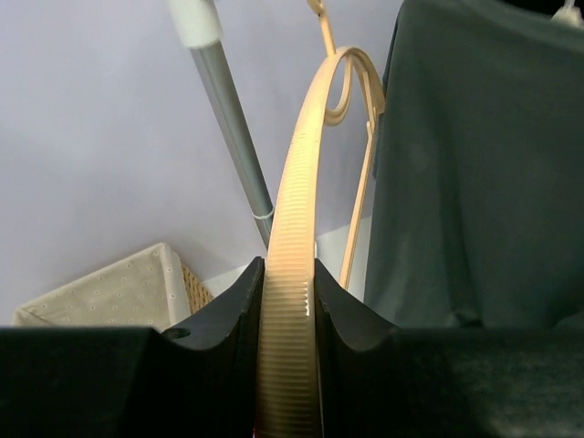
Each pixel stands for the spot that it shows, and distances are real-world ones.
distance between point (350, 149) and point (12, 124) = 44.4 centimetres.
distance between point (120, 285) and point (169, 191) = 17.6 centimetres.
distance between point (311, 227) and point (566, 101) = 21.4 centimetres.
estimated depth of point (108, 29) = 36.3 centimetres.
